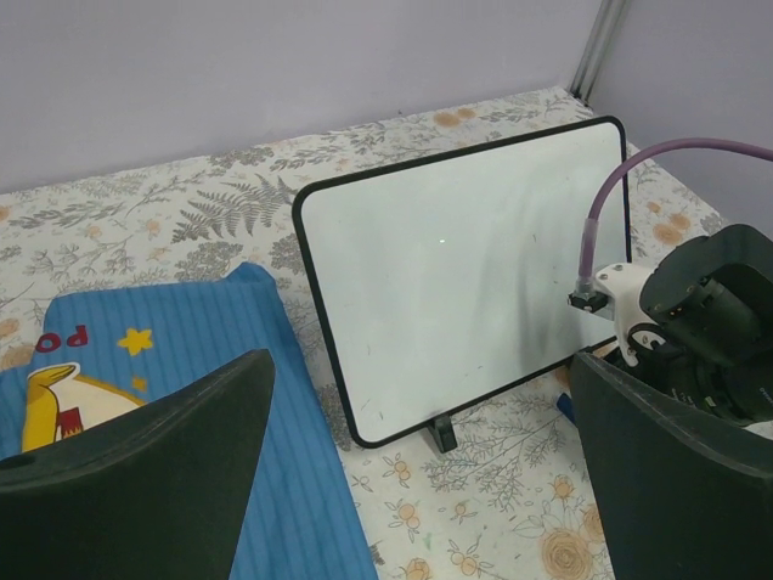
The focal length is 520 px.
1. Say how far the tool tip is from the floral-print table cloth at (x=480, y=513). [millimeters] Digits only.
307
2. Find the distance between the whiteboard at (x=441, y=234) and the camera. [millimeters] Digits only.
392
3. How far apart sideways are the gripper tips and the whiteboard at (x=441, y=234), and in what direction? [millimeters] Digits only. Count right as positive.
9
